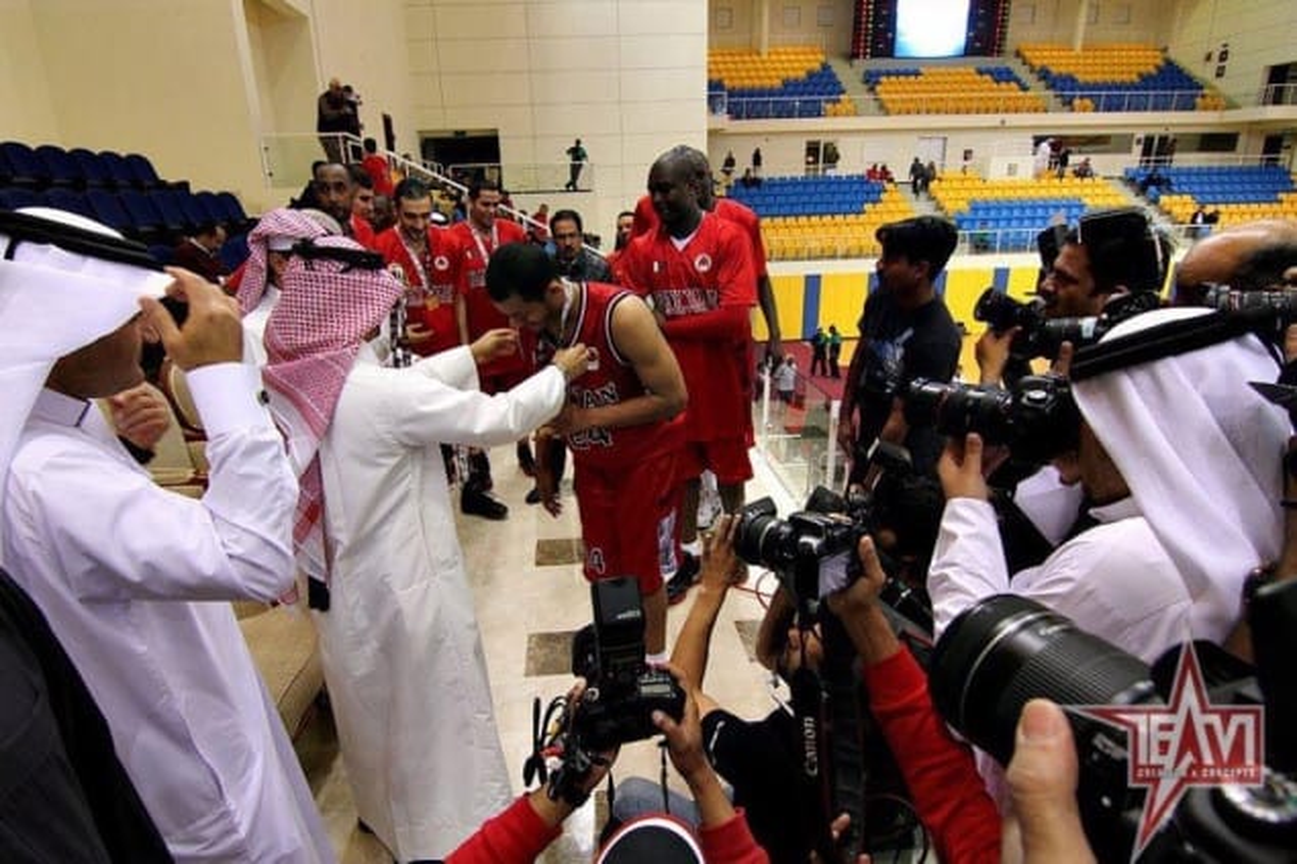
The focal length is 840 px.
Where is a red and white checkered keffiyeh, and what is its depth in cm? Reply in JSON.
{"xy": [319, 372], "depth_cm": 201.8}
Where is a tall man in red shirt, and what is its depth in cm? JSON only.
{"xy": [701, 331], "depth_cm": 353.0}
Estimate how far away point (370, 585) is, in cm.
213.8
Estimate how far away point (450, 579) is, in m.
2.245
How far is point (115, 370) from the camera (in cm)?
150.3
